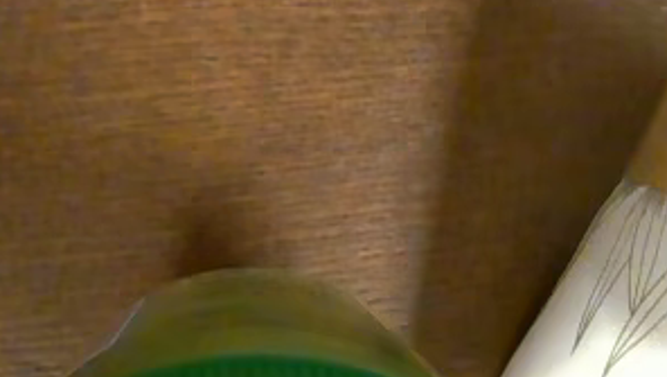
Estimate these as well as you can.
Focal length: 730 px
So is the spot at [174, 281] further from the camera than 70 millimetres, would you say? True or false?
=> true
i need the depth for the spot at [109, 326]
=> 146 millimetres
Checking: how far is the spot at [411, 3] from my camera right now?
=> 153 millimetres
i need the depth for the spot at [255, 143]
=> 149 millimetres
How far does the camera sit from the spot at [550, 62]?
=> 159 millimetres
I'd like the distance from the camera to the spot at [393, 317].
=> 156 millimetres
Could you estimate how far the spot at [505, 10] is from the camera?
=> 157 millimetres
